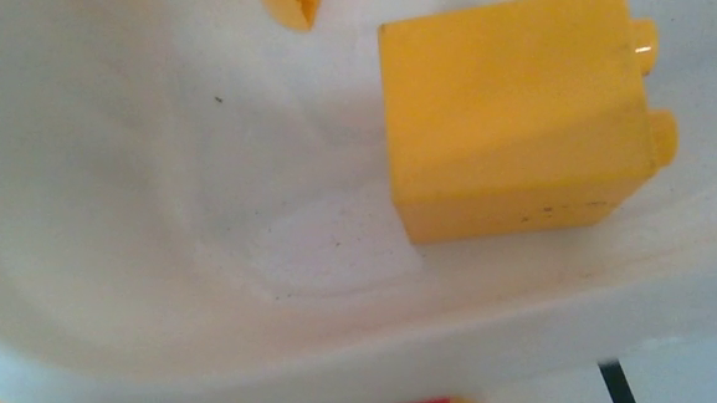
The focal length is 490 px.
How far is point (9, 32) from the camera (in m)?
0.087
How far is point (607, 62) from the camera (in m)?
0.074
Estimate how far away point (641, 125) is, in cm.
7.2
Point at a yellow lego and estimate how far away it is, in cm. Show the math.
Pixel: (522, 128)
Edges: (387, 142), (644, 95)
Size in the image = √((644 - 387)² + (142 - 95)²) = 261 px
Actual size ≈ 3.9 cm
Depth = focal length × actual size / size in the image = 490 × 3.9 / 261 = 7.3 cm
